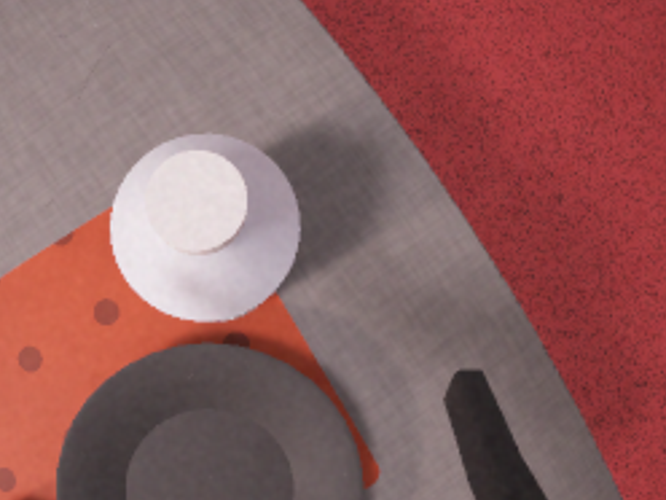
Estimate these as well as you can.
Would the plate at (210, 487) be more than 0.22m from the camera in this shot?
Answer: yes
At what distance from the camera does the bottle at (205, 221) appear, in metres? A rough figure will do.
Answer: I'd say 0.17m.
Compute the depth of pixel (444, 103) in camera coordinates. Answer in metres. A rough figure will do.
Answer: It's roughly 1.25m from the lens.
